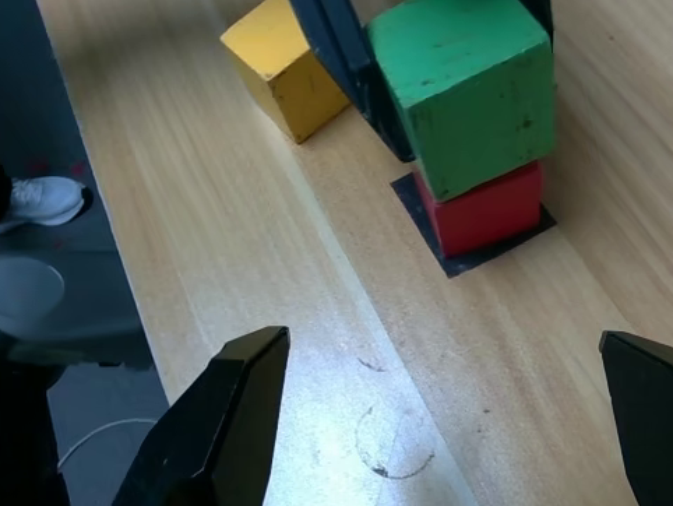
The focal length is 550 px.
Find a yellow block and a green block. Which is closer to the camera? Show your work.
Yellow block: pixel (286, 80), depth ≈ 22.8 cm
Green block: pixel (464, 55), depth ≈ 14.6 cm
Compare the depths: 14.6 < 22.8
Answer: green block
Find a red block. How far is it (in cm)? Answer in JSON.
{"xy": [500, 208], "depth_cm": 20.1}
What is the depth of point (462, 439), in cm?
19.6
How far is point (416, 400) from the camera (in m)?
0.20
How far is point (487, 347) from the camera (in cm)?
20.7
